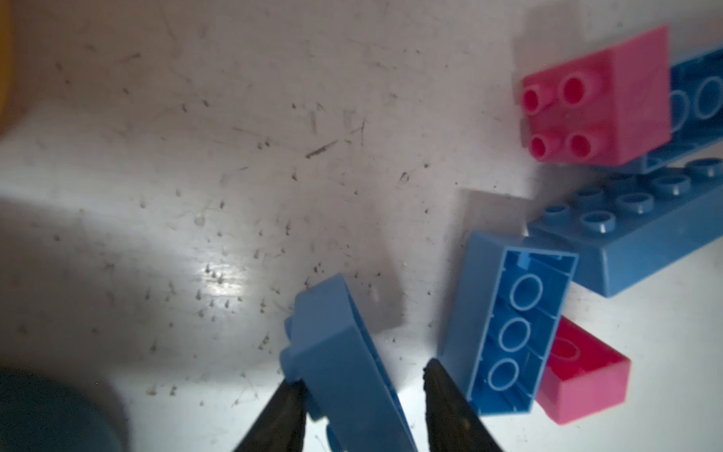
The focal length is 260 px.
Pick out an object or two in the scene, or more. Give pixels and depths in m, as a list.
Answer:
- studded pink cube [596, 101]: 0.076 m
- tilted blue brick [340, 358]: 0.071 m

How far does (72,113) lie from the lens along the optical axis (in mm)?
75

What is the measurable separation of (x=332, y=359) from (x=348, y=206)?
4.8 cm

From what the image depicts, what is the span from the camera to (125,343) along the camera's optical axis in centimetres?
9.3

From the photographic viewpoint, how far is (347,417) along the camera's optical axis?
0.074m

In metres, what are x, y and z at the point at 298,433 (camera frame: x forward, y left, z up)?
(0.083, 0.019, -0.060)

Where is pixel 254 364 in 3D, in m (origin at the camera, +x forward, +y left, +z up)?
(0.104, 0.041, -0.050)

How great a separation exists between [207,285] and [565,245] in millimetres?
130

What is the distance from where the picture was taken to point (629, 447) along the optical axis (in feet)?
0.551

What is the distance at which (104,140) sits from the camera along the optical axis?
7.8 centimetres

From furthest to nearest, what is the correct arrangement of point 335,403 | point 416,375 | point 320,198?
point 416,375, point 320,198, point 335,403

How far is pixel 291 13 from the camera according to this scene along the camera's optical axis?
0.079 metres

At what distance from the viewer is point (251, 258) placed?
9.4 centimetres

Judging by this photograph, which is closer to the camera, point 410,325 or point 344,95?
point 344,95

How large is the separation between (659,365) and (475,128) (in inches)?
7.19

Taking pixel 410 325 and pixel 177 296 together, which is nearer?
pixel 177 296

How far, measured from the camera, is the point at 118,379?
9.5 cm

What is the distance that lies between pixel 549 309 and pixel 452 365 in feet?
0.137
